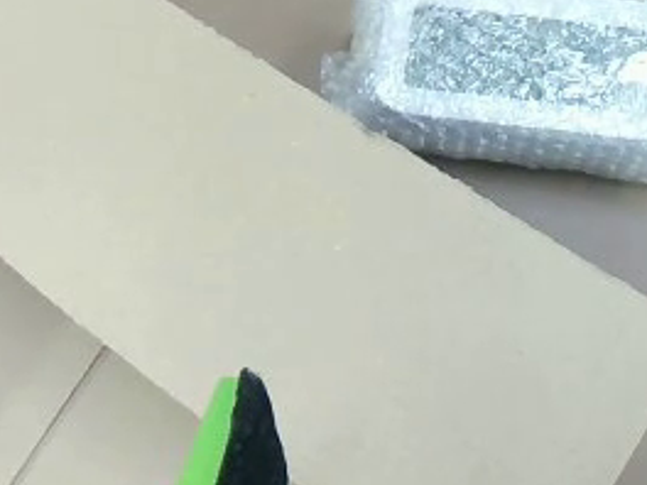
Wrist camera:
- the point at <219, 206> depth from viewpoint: 0.341 m
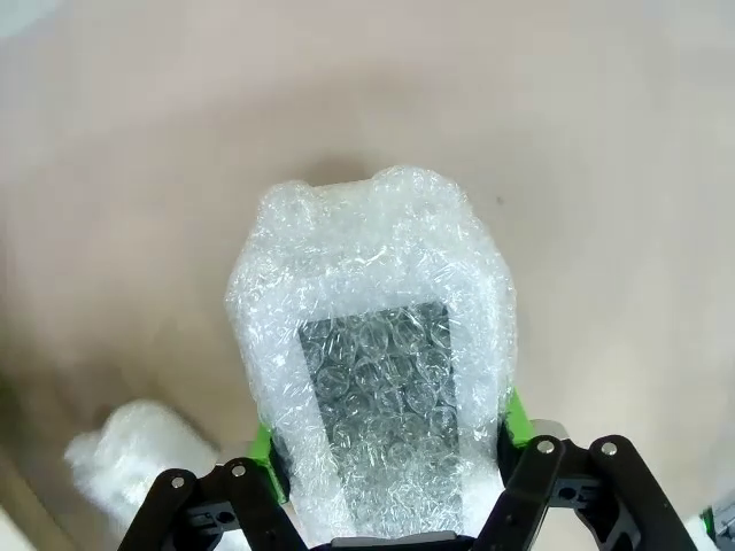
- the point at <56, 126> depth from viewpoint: 0.192 m
